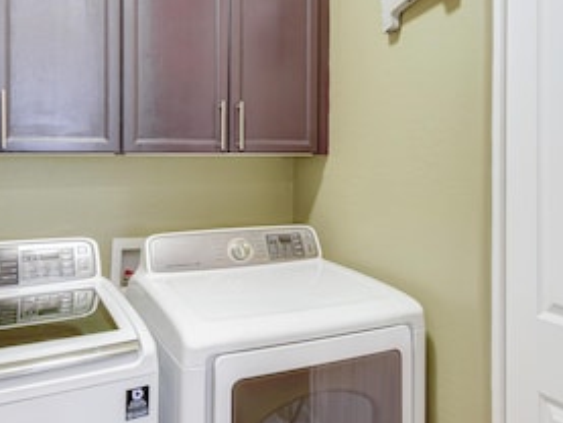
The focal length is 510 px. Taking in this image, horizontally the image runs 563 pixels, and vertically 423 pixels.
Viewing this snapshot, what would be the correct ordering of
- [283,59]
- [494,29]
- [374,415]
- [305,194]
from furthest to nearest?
[305,194], [283,59], [374,415], [494,29]

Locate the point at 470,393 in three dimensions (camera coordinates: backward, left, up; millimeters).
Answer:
(-1457, -528, -493)

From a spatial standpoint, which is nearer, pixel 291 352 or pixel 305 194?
pixel 291 352

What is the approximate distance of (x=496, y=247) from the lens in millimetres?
1369

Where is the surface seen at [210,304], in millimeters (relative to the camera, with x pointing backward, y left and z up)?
(-1512, 194, -252)

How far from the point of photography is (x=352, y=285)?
170 centimetres

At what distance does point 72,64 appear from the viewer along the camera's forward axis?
5.30ft

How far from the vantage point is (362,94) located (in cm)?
183

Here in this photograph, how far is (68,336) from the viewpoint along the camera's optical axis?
132 cm

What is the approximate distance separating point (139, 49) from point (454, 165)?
1.08 meters

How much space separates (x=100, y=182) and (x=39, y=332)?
2.63 feet

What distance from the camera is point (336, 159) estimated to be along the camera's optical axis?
2.02 m

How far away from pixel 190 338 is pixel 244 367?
0.15 m

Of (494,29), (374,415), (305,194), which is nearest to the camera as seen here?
(494,29)

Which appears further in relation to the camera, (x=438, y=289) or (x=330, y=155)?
(x=330, y=155)

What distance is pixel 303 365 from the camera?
1.38 m

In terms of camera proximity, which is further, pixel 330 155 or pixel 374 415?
pixel 330 155

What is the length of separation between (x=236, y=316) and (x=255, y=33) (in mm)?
1033

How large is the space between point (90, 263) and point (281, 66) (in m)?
0.97

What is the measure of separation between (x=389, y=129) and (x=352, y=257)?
52cm

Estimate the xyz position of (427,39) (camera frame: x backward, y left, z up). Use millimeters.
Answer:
(-1519, -457, 535)

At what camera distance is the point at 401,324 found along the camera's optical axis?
152 centimetres

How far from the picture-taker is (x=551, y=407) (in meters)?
1.28
